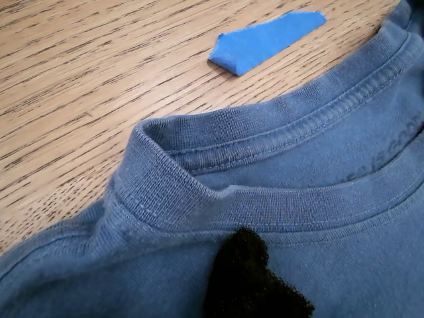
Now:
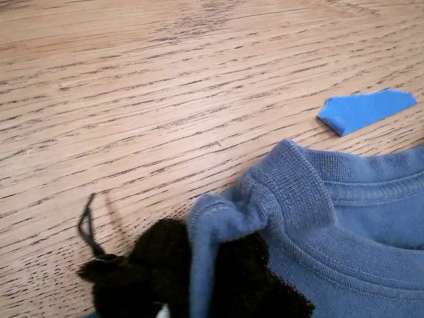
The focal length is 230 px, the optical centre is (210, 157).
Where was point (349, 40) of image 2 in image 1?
hidden
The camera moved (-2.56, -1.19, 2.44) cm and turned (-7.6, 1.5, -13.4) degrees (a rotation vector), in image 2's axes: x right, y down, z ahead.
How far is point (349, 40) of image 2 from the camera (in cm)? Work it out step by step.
In image 1: hidden, so can't triangulate
Depth ≈ 12.3 cm
